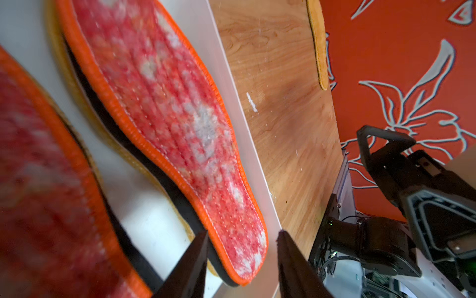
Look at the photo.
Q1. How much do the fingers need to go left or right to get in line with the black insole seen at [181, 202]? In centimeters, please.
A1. Something like 4.1 centimeters to the left.

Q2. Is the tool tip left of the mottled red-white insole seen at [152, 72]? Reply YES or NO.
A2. NO

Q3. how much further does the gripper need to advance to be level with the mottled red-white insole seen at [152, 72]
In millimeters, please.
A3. 44 millimeters.

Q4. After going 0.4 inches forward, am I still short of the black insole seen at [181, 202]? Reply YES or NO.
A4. YES

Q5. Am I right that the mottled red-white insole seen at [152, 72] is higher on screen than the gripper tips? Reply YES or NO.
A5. YES.

